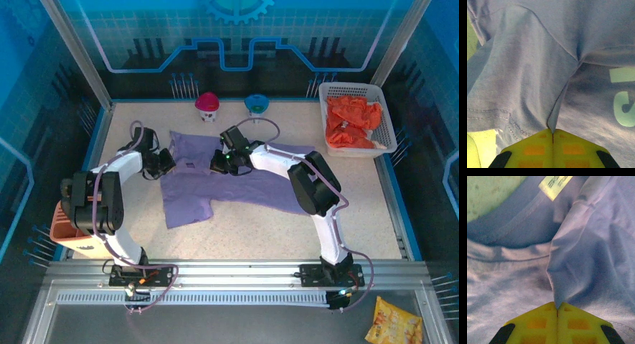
(1) Judging from the image, how far is the collar at [513, 221] from the pale label at [555, 182] (cm)? Digits only.
Solution: 4.8
(2) The spot at [479, 223] is how far from the spot at [528, 260] (cm)? Digits only.
Solution: 4.6
(3) How far is the spot at [472, 219] to the spot at [599, 219] (cm)? Digits only.
Solution: 11.4
(4) Check whether the distance from the camera to the pale label at [555, 182] exceeds 20 cm. Write 1 for yes and 0 for no.
Solution: 0
(5) Could you tell me how far apart the spot at [494, 190] and the spot at [482, 318] really are (cm)? Digits only.
Solution: 10.0
(6) If I'm looking through this camera, how far away is the spot at [494, 190] (cm)? Digits only.
Solution: 9.5
(7) please estimate depth for the collar at [513, 221]
Answer in cm. Digits only.
Solution: 10.6
(8) Ranking the spot at [599, 219] and the spot at [472, 219] by distance from the camera, which comes out farther?
Solution: spot at [599, 219]
